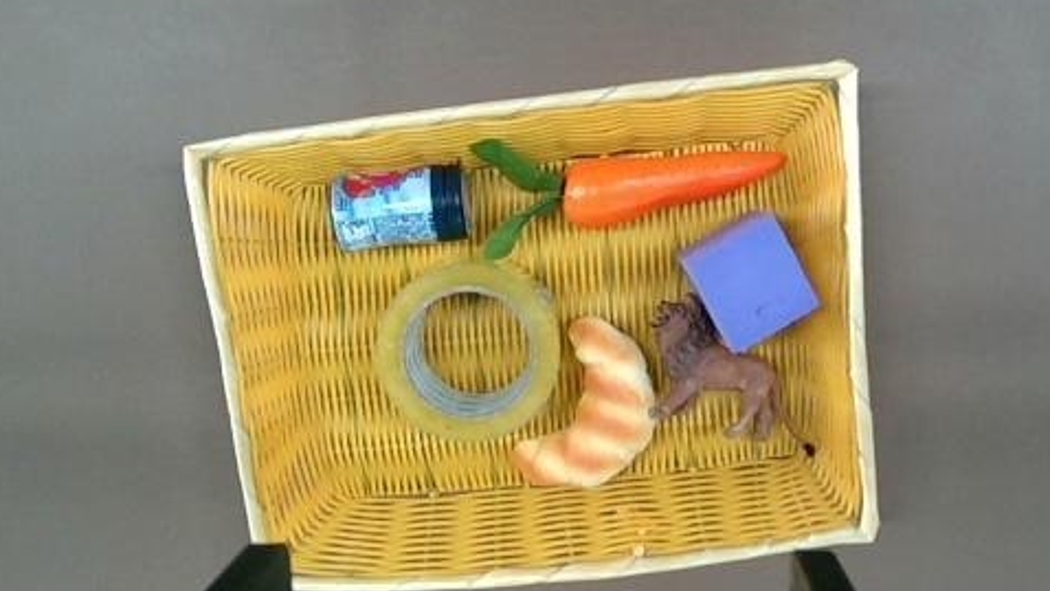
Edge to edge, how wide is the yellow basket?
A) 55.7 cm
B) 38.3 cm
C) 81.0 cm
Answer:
B)
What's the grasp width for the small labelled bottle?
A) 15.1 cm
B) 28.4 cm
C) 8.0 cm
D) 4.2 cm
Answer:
D)
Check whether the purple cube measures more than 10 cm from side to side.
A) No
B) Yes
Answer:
A)
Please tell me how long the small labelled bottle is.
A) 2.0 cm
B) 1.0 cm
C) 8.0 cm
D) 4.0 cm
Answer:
C)
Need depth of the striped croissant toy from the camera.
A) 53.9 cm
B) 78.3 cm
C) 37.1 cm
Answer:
A)
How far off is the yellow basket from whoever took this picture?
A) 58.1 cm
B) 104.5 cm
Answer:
A)
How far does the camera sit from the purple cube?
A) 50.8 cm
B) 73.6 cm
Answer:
A)
